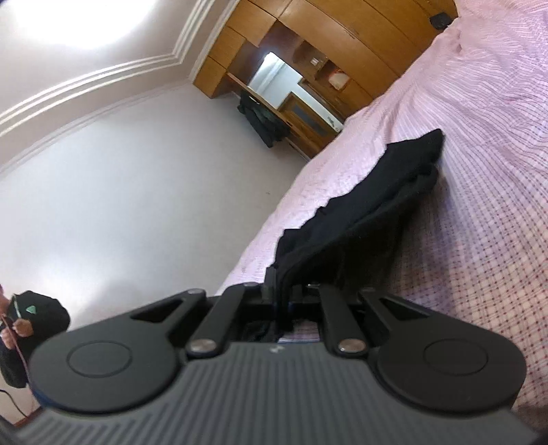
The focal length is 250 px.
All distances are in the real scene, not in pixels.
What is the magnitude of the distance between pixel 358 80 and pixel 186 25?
8.886 feet

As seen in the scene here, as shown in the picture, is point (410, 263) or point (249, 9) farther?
point (249, 9)

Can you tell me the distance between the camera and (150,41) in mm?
2597

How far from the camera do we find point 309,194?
1043 millimetres

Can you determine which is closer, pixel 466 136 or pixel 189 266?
pixel 466 136

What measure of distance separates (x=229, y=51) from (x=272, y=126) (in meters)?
1.499

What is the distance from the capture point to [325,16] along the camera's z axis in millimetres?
2496

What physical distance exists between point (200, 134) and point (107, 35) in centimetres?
211.7

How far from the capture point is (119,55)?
231.4cm

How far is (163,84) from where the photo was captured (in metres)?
3.578

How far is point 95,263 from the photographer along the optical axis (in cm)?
183.4

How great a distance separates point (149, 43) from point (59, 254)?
9.855 feet

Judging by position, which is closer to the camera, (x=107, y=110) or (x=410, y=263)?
(x=410, y=263)

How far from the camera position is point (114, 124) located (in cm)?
272.7

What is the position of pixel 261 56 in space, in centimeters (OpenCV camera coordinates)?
(-27.8, -295.6, 386.2)

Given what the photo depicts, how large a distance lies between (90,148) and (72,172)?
44.8 cm

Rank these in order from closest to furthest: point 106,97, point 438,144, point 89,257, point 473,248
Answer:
point 473,248 → point 438,144 → point 89,257 → point 106,97

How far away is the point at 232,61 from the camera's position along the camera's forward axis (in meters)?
3.523

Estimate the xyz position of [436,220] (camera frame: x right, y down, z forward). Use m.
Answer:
(0.180, -0.001, 0.247)

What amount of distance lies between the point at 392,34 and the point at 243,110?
8.737ft

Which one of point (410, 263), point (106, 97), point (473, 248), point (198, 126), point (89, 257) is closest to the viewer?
point (473, 248)

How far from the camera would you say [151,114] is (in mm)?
3214

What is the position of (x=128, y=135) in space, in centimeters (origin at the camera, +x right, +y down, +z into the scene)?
(-194.8, -114.3, 279.1)
